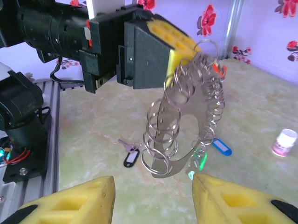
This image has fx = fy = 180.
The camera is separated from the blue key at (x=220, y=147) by 14.7 inches.
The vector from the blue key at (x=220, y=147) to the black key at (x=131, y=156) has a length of 7.2 inches.
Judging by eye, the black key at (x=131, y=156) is 14.3 inches from the camera.
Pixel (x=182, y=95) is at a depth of 5.2 inches.
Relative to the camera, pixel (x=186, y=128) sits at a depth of 17.0 inches.
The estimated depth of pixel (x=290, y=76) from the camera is 23.9 inches.
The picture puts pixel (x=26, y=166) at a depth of 13.4 inches.
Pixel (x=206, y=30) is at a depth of 30.0 inches.
